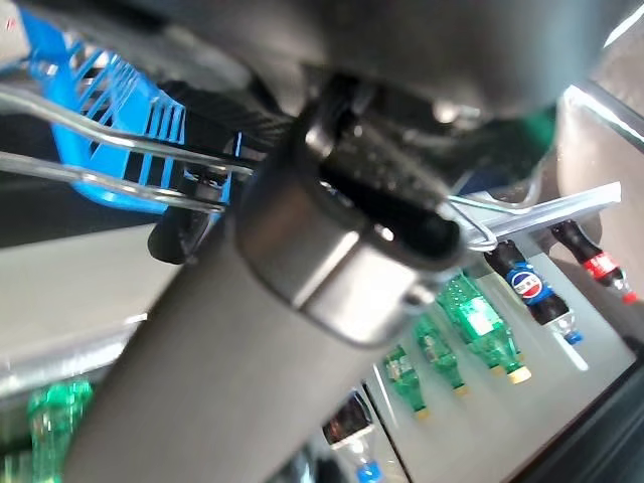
The distance between the lens and point 103,214 is 57.3 centimetres.
Judging by eye, point 127,225 is 59.8 centimetres from the camera.
How much farther point 517,336 is than point 494,221 from the camera: 20.0 centimetres.
Depth comparison of point 58,440 and point 570,166: the farther is point 570,166.
The camera is separated from point 106,226 by 57.9 centimetres.
The distance from point 570,166 to point 494,221 is 73.4 centimetres.
